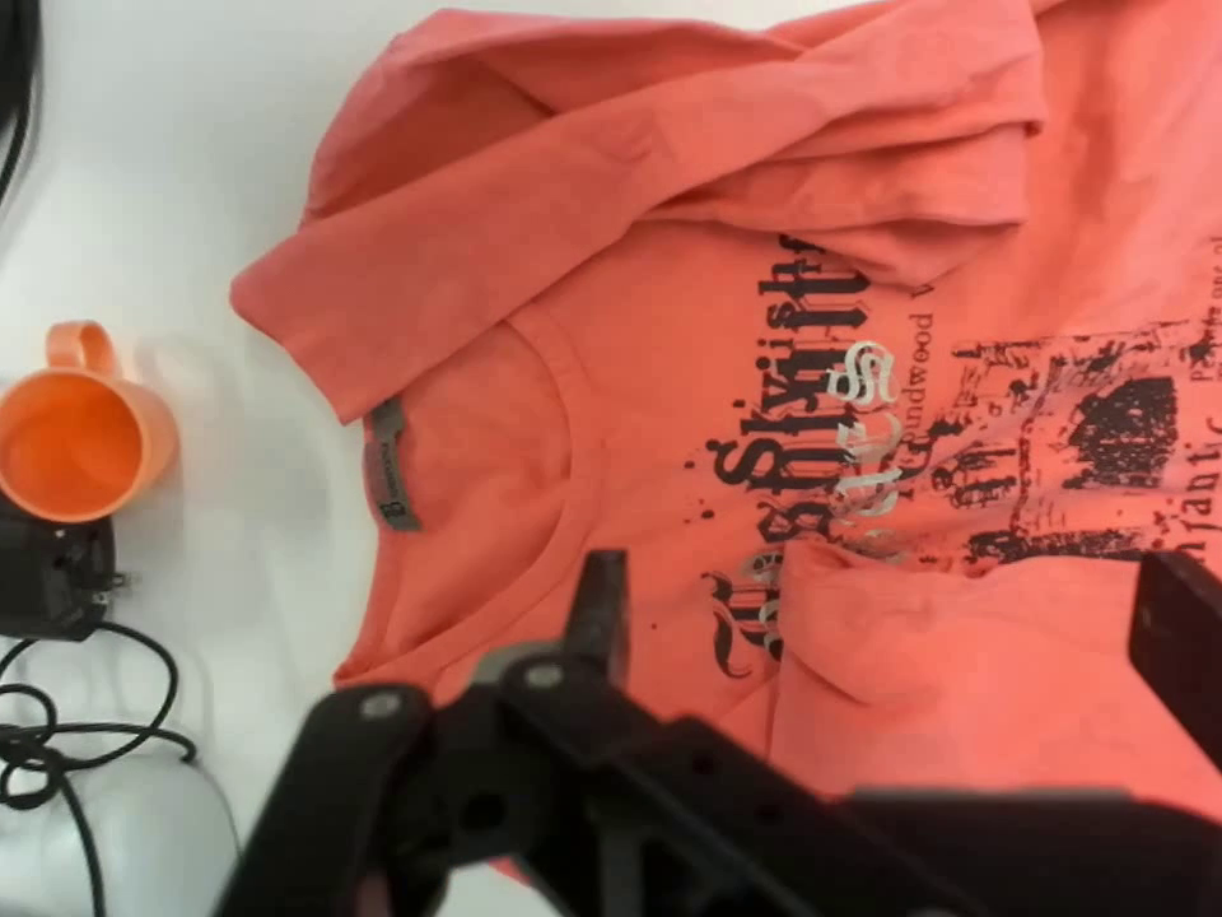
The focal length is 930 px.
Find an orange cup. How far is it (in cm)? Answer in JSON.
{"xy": [77, 438], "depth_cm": 39.0}
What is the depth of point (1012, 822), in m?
0.09
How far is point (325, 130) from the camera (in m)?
0.36
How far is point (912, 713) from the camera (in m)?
0.36
